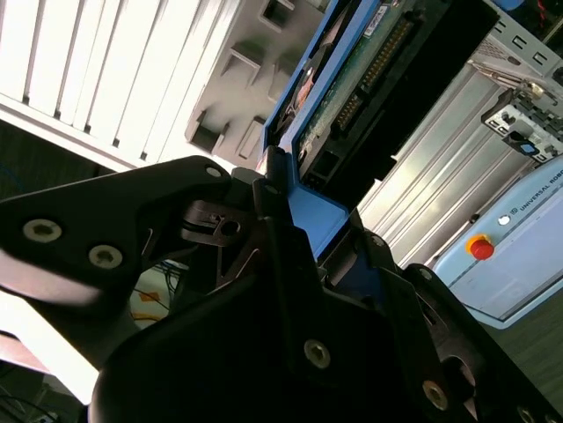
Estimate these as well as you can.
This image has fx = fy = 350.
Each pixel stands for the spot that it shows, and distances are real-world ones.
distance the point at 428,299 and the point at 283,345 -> 6.5 cm
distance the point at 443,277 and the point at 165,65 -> 50.3 cm
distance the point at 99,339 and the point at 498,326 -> 72.3 cm
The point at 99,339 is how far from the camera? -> Roughly 6.6 cm from the viewpoint.
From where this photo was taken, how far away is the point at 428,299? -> Somewhere near 11.3 cm.
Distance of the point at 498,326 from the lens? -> It's roughly 62.0 cm from the lens.
